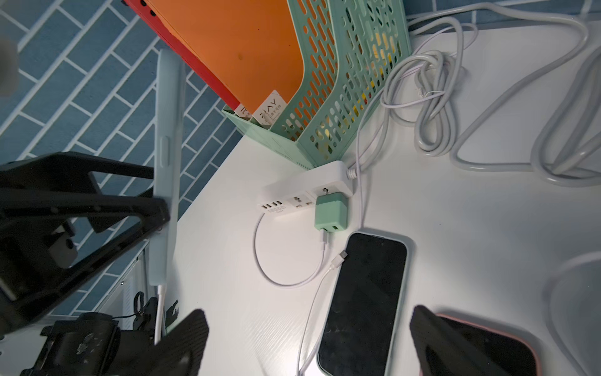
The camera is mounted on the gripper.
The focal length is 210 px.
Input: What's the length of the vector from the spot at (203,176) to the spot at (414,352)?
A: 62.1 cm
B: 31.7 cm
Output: A
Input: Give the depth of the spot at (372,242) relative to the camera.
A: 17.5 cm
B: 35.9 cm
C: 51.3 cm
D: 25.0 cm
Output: D
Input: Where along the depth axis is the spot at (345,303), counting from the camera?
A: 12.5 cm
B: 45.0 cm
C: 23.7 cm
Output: C
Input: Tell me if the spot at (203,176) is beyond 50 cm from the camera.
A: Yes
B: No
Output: A
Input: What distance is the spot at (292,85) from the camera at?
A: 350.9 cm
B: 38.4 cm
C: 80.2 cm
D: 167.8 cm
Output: B
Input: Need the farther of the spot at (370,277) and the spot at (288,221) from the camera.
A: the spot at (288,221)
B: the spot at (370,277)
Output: A
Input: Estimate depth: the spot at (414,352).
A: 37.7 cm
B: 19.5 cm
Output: B
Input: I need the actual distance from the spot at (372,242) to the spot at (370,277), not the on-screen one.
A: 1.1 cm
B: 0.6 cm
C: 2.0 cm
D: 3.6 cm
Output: D
